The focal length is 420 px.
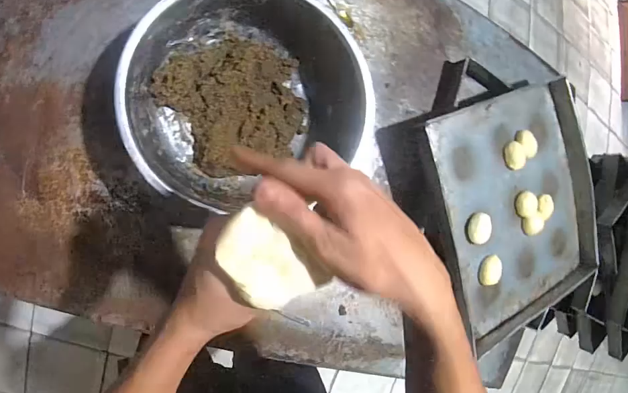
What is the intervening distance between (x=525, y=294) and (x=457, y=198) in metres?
0.305

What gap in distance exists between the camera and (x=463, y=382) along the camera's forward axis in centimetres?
30.8

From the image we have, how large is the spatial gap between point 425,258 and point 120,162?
1.632 ft

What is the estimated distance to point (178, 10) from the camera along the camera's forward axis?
1.639ft

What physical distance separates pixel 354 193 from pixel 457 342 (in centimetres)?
14.5

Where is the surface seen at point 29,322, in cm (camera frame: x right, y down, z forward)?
(-97.1, 41.7, 115.0)

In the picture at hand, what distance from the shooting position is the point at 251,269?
0.958 ft

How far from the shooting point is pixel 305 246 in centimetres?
28.7

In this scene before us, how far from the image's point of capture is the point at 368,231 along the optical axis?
0.284 metres

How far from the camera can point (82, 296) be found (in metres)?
0.575

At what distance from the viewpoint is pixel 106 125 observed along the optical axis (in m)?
0.587

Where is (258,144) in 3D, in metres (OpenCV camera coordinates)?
(-0.082, -0.078, 0.626)

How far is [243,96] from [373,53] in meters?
0.278

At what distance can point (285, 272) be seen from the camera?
11.84 inches

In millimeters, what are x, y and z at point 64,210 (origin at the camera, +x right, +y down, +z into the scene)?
(-381, 13, 563)

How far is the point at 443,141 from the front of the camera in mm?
728
